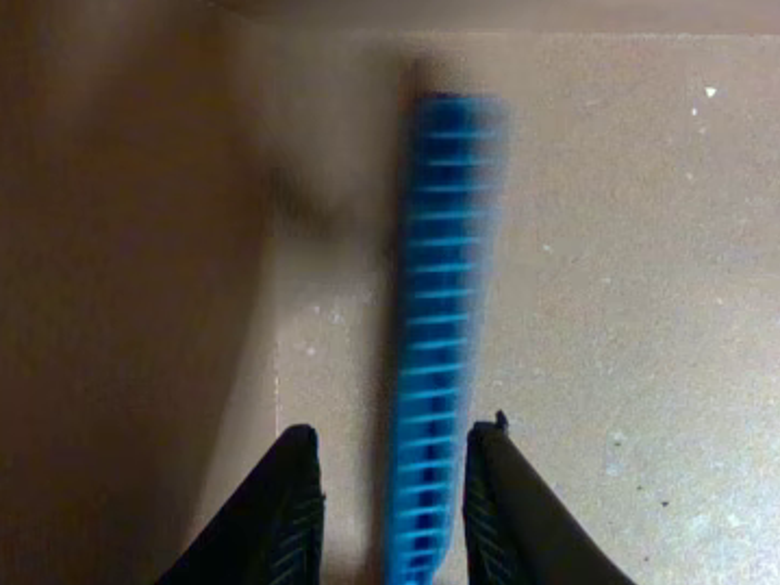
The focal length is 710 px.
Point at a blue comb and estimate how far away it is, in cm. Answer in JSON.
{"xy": [457, 122], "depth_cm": 12.5}
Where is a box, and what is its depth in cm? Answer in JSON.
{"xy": [761, 349], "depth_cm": 12.4}
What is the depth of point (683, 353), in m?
0.13
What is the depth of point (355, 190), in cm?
12.9
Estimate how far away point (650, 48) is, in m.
0.12
